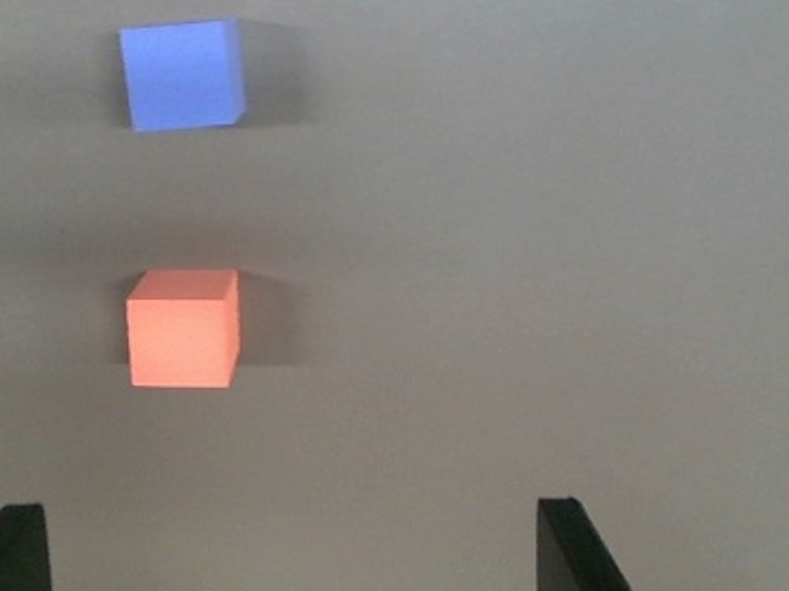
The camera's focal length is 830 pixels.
Q1. Ranking the objects by how close they appear to the image's bottom edge, closest first, does the orange block @ <183, 328> rank above the purple block @ <183, 78>?
A1. Yes

Q2. If you index the photo as a matrix with rows counted from the top, does the purple block @ <183, 78> sit in a later row than the orange block @ <183, 328>?
A2. No

